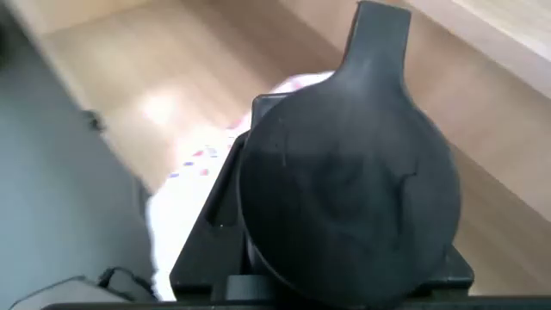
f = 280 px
the depth at the spot at (412, 61)? Answer: Approximately 0.441 m
Say the depth of the spot at (76, 23). Answer: Approximately 0.519 m
Estimate how far from the lens the spot at (203, 186) is. Answer: Approximately 0.301 m
